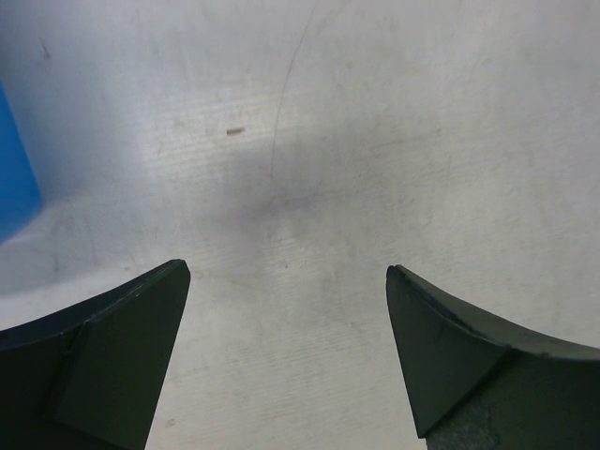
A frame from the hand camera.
Give me the depth of the spot at pixel 259,144. [millimetres] Reply in plain English. Answer: The depth of the spot at pixel 259,144 is 255 millimetres.
Give me the depth of the spot at pixel 352,157. [millimetres] Reply in plain English. Answer: The depth of the spot at pixel 352,157 is 264 millimetres.
Give me the depth of the spot at pixel 269,108. [millimetres] Reply in plain English. Answer: The depth of the spot at pixel 269,108 is 250 millimetres.
Give me the depth of the spot at pixel 510,226. [millimetres] Reply in plain English. Answer: The depth of the spot at pixel 510,226 is 291 millimetres.
Give me the depth of the spot at pixel 345,139. [millimetres] Reply in plain English. Answer: The depth of the spot at pixel 345,139 is 261 millimetres.
